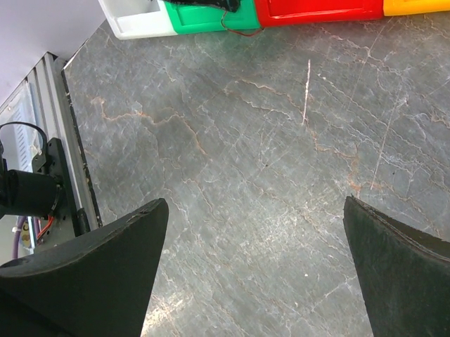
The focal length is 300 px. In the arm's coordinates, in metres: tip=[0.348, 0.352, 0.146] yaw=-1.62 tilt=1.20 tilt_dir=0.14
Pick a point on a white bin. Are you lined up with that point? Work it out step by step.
White bin: at (137, 17)
Going straight down, the gripper lands at: (323, 225)
Offset right in the picture: about -0.216 m
Offset up in the picture: about 0.275 m
Picture right, in the arm's axes = (cos(yaw), sin(yaw)) = (cos(-1.62), sin(-1.62)) = (-0.049, -0.999)
Picture up, in the arm's axes = (-sin(yaw), cos(yaw)) = (0.999, -0.049)
Move = offset right * picture right + offset up * picture up = -0.216 * (-0.049, -0.999) + 0.275 * (0.999, -0.049) = (0.285, 0.202) m
Target = tip + move = (0.348, 0.352) + (0.285, 0.202) = (0.633, 0.554) m
Length of the move = sqrt(0.285^2 + 0.202^2) = 0.349 m
Lined up (within 0.02 m)? 0.349 >= 0.02, so no
